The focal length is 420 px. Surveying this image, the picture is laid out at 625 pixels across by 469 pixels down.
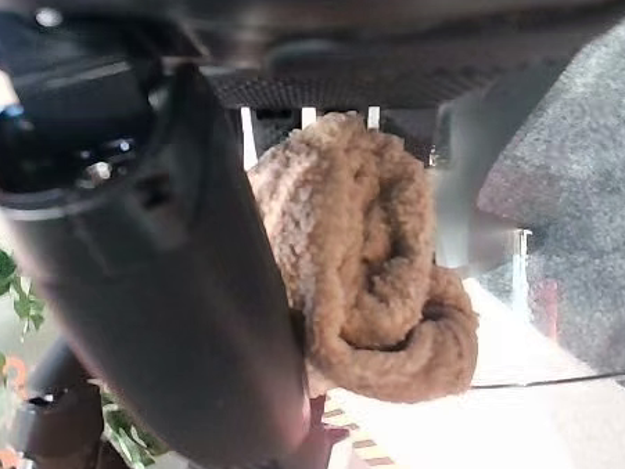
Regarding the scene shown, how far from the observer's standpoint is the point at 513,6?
46mm

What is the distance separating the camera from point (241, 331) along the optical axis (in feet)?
0.223

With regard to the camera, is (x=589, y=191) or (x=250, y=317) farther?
(x=589, y=191)

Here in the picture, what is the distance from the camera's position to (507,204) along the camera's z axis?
65.1 cm

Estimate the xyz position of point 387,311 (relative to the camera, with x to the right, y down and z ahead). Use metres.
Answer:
(0.014, 0.015, 0.081)

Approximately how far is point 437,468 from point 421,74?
3.222 feet

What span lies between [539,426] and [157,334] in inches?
30.45

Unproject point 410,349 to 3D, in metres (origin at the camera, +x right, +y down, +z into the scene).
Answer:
(0.019, 0.022, 0.083)

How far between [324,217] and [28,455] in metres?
0.153

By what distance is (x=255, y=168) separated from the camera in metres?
0.096

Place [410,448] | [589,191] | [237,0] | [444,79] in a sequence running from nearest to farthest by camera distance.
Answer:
1. [237,0]
2. [444,79]
3. [589,191]
4. [410,448]

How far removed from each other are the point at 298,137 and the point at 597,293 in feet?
1.998

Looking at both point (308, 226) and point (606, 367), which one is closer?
point (308, 226)

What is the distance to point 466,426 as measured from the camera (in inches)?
31.52

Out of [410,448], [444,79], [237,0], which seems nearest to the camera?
[237,0]

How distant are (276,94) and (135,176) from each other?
37 mm

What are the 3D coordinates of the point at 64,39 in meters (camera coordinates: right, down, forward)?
(-0.029, -0.023, 0.047)

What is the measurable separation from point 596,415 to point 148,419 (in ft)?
2.327

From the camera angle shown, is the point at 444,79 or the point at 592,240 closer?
the point at 444,79

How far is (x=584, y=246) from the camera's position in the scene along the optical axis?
0.566 meters

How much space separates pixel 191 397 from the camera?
0.233 ft

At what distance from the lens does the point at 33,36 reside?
0.047 metres

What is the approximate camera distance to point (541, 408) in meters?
0.667
